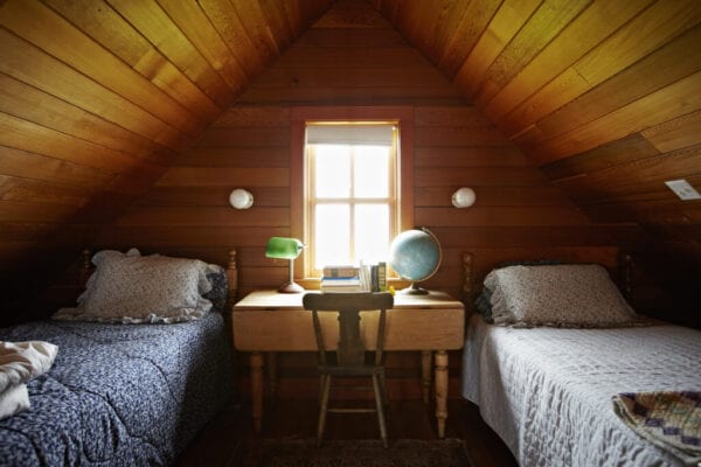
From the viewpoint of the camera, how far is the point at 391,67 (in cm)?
270

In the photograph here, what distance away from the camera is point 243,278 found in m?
2.72

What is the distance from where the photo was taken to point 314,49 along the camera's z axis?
270cm

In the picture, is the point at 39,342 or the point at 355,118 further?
the point at 355,118

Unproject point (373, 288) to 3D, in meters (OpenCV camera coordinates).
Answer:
(0.13, 0.32, 2.41)

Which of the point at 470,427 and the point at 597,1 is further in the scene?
the point at 470,427

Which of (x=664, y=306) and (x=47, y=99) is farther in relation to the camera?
(x=664, y=306)

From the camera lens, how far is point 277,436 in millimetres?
2225

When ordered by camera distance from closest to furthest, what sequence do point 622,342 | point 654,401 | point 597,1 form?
1. point 654,401
2. point 597,1
3. point 622,342

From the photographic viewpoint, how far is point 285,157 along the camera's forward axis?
2.70 m

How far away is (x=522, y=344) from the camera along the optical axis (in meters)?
1.87

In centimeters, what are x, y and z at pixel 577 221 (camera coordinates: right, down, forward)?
(146, -8, 268)

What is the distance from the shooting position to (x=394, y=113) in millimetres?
2695

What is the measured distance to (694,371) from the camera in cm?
146

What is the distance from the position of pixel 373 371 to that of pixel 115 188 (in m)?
1.81

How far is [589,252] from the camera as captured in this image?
8.79ft

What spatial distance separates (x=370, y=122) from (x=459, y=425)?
1.91 meters

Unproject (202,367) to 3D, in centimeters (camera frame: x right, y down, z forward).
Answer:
(-75, 68, 213)

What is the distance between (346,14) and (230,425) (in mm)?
2605

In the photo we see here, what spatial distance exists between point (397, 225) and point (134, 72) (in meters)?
1.71

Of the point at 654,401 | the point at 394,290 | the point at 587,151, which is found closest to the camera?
the point at 654,401

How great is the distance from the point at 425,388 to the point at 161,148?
2.16 meters

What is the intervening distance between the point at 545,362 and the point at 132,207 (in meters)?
2.51
